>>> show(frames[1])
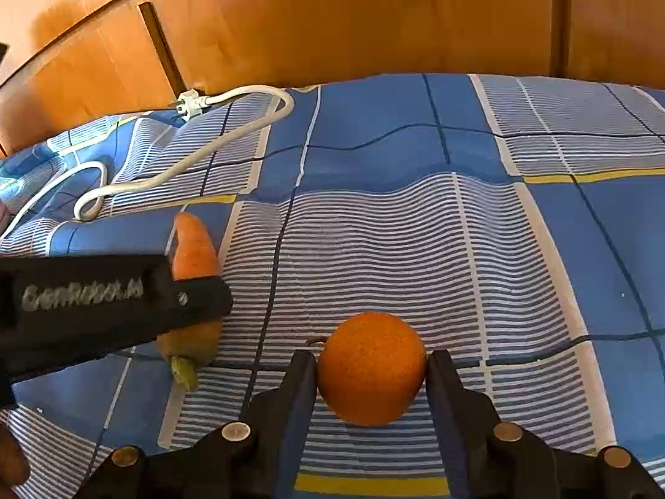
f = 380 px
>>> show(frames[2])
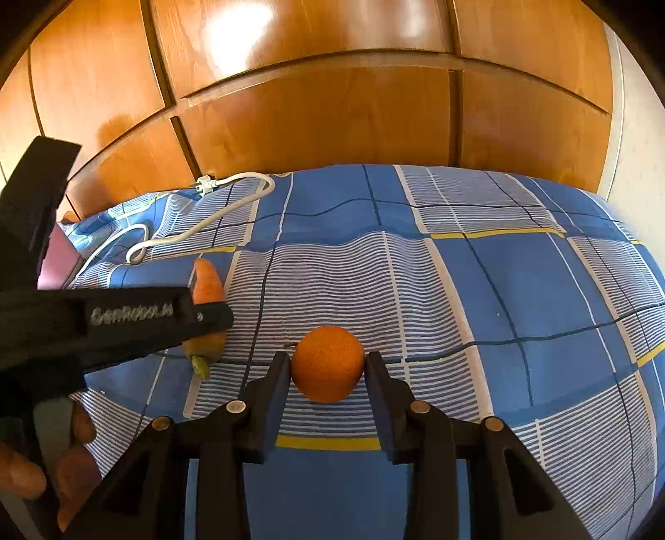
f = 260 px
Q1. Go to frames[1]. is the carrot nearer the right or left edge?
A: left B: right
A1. A

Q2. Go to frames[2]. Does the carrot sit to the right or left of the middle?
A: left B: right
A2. A

